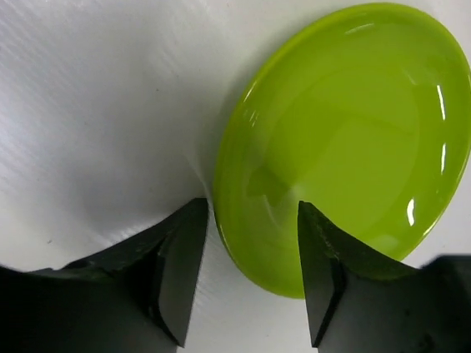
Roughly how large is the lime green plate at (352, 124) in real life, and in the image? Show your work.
Physical size: about 14.8 cm
Edges: (265, 288), (424, 13)
Apparent size = sqrt((424 - 265)^2 + (288 - 13)^2) = 318 px
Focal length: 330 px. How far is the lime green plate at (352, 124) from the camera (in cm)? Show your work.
Depth = focal length * physical size / apparent size = 330 * 14.8 / 318 = 15.4 cm
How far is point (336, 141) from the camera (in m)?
0.161
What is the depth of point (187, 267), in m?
0.119
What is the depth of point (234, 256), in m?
0.153
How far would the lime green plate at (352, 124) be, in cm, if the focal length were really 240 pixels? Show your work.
Depth = focal length * physical size / apparent size = 240 * 14.8 / 318 = 11.2 cm
